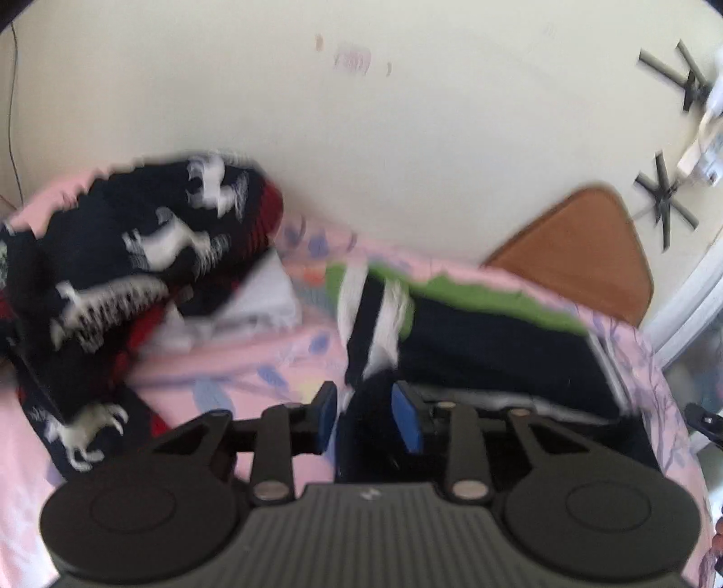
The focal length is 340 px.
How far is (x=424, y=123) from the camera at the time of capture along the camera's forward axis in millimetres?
324

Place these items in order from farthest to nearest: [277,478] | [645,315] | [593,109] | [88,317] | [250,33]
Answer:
1. [645,315]
2. [593,109]
3. [250,33]
4. [88,317]
5. [277,478]

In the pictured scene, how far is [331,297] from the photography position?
0.319m

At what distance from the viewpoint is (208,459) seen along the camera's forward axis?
2.57 inches

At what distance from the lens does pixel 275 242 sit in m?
0.358

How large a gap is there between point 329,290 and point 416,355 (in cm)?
10.5

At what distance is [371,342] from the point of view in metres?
0.276

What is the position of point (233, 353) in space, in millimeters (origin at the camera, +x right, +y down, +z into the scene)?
(-103, 39, 246)

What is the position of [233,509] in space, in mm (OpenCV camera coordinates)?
(-24, 37, 50)

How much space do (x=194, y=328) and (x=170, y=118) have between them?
269 millimetres

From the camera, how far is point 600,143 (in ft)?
1.043

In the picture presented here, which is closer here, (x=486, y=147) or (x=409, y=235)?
(x=486, y=147)

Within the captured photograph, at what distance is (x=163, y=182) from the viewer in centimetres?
24.7

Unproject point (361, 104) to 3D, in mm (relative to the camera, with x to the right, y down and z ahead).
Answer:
(-5, -209, 310)

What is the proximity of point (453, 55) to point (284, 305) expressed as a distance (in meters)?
0.299

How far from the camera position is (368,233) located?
0.421 meters

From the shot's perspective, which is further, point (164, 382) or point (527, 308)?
point (527, 308)

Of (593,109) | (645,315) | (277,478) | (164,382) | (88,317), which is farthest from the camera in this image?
(645,315)

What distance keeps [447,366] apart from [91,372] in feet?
0.897

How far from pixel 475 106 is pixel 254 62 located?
23.9 cm

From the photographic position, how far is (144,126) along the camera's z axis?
0.305 meters

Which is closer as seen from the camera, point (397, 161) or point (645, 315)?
point (397, 161)

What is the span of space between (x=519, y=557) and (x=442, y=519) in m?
0.016
